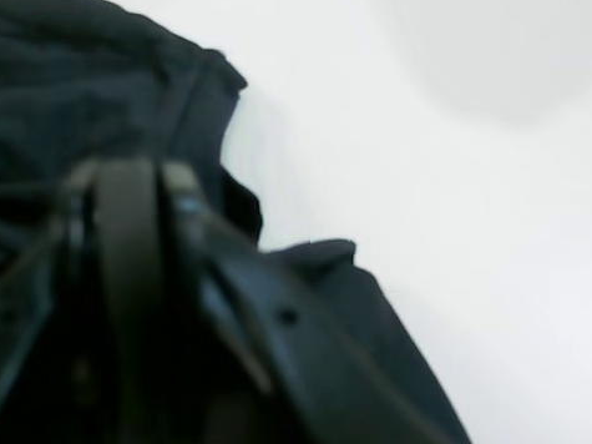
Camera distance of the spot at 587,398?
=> It's 21.5 centimetres away.
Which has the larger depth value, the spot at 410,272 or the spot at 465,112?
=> The spot at 465,112 is further away.
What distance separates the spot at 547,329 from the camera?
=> Approximately 22.7 centimetres.
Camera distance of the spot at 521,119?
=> 27.5 centimetres.
